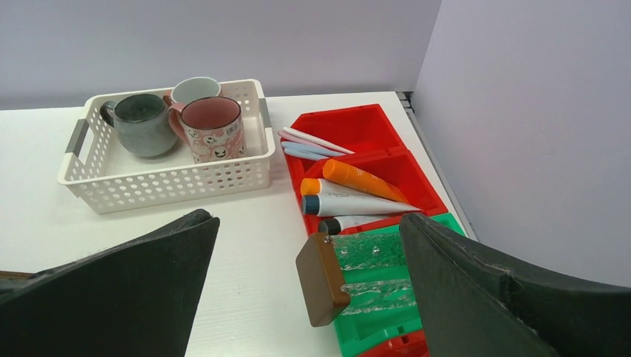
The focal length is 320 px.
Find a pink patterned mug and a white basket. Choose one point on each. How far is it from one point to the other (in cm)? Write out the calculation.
Pink patterned mug: at (205, 120), depth ~ 45.8 cm
White basket: at (119, 181), depth ~ 43.7 cm
Gap across the image ~ 14.1 cm
Depth gap = 45.8 - 43.7 = 2.1 cm
Total distance = sqrt(gap across the image**2 + depth gap**2) = sqrt(14.1**2 + 2.1**2) = 14.3 cm
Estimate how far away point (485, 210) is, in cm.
52.6
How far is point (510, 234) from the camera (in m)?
0.475
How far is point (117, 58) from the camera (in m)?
0.618
